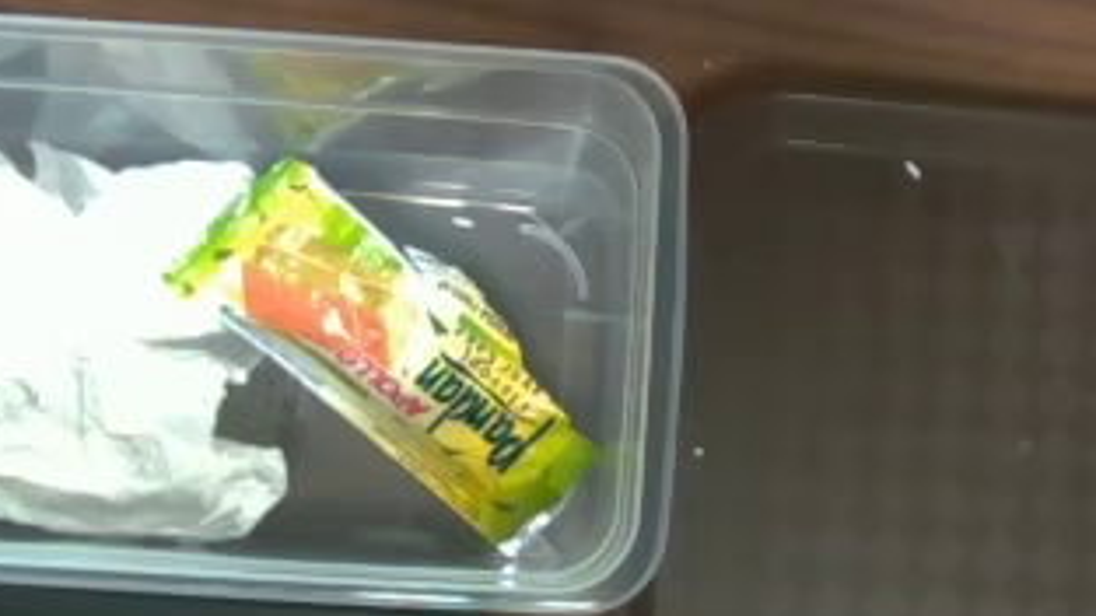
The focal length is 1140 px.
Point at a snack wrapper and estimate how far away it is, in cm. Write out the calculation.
Location: (369, 316)
Endpoints: (232, 212), (572, 482)
Size in pixels = √((572 - 232)² + (482 - 212)²) = 434 px
True size ≈ 13.0 cm
Distance = focal length × true size / size in pixels = 1140 × 13.0 / 434 = 34.1 cm
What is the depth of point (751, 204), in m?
0.38
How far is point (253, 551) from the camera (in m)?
0.35
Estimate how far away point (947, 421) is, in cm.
36.8
